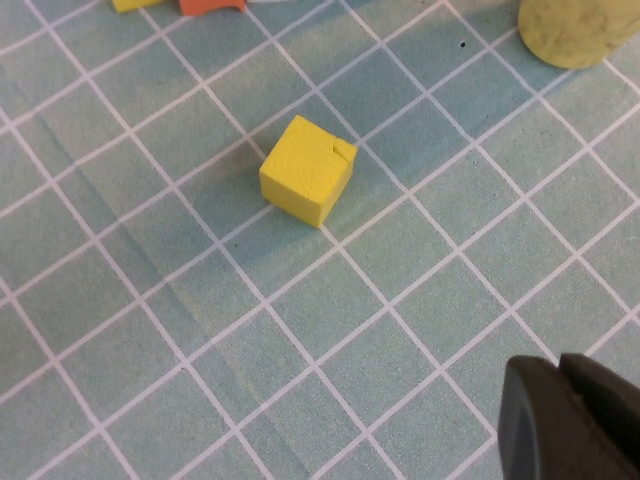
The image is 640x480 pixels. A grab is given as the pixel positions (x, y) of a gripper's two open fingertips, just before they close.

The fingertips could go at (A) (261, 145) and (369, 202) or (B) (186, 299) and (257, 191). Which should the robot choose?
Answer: A

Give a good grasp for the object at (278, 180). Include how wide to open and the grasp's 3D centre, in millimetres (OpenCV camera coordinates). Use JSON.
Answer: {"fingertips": [[260, 156], [354, 211]], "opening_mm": 60, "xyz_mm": [-8, -35, 328]}

